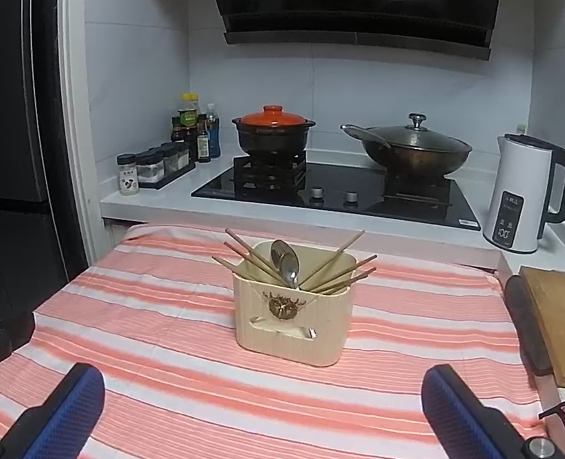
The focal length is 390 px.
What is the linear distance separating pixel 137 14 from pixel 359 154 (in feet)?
2.95

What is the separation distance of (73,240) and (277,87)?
866 millimetres

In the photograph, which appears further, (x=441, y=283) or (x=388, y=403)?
(x=441, y=283)

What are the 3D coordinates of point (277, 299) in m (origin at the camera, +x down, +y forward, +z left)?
(0.091, 0.500, 0.006)

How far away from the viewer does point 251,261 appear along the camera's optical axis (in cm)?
57.8

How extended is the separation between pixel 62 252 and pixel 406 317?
3.176ft

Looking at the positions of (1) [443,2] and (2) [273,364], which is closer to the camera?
(2) [273,364]

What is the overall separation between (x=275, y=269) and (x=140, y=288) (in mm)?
277

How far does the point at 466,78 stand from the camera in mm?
1140

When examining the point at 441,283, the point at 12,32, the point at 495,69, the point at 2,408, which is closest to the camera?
the point at 2,408

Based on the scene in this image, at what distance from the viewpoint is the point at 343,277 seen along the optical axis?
0.57 meters

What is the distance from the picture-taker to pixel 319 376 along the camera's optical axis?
510mm

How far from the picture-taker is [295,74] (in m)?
1.30

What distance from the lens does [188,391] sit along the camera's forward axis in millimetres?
474

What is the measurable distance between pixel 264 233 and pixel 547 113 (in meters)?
0.95

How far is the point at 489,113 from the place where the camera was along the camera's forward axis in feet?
3.80

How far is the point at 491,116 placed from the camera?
1.16 meters

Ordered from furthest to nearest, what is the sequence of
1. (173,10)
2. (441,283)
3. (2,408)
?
(173,10) > (441,283) > (2,408)

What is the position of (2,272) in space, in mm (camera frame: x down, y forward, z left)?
(154, 1201, 1083)

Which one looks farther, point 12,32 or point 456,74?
point 456,74

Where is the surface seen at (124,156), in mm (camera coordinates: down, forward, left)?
(-210, 1002, 438)

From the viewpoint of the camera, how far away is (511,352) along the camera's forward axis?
52.3 centimetres

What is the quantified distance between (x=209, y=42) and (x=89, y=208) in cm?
78.7
